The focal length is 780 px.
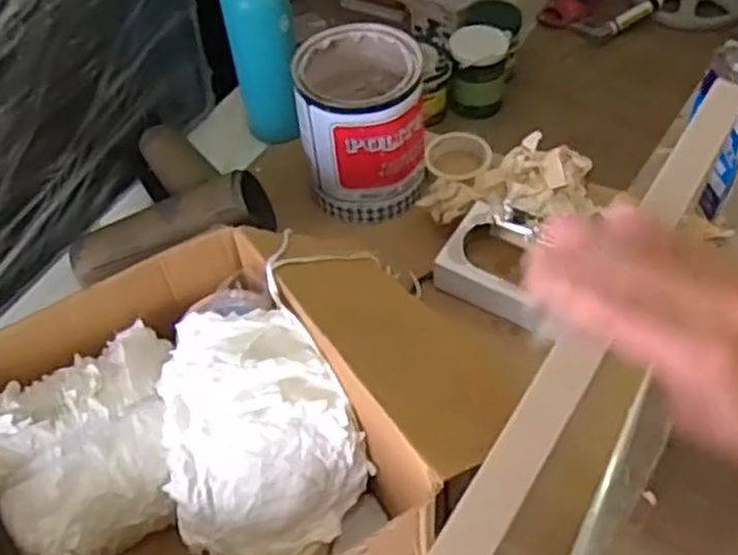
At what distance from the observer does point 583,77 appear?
245.3 cm

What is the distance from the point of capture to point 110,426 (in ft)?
2.33

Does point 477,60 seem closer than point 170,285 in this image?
No

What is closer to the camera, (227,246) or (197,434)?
(197,434)

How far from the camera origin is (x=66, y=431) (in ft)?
2.29

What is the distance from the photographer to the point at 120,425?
2.337ft

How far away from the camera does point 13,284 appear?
995 mm

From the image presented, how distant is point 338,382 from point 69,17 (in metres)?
0.54

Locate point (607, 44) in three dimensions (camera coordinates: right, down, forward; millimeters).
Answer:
(778, -760, 2502)

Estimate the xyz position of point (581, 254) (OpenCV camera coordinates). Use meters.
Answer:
(0.100, -0.011, 0.362)

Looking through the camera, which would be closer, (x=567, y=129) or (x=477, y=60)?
(x=477, y=60)

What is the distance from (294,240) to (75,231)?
412 millimetres

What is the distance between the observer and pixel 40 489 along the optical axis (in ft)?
2.23

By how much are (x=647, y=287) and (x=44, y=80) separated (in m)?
0.78

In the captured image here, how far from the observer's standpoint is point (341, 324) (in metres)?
0.71

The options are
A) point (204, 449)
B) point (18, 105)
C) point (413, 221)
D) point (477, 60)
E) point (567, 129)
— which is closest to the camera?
point (204, 449)

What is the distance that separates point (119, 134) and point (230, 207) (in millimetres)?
256

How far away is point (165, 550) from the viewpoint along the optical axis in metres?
0.78

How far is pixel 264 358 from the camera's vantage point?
0.70 metres

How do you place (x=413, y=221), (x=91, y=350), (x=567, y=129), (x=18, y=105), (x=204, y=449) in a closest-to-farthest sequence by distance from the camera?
(x=204, y=449) < (x=91, y=350) < (x=18, y=105) < (x=413, y=221) < (x=567, y=129)

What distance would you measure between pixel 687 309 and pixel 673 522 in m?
1.30

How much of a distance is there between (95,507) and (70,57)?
0.52 metres

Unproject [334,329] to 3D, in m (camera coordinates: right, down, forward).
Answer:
(-0.031, 0.046, 0.698)
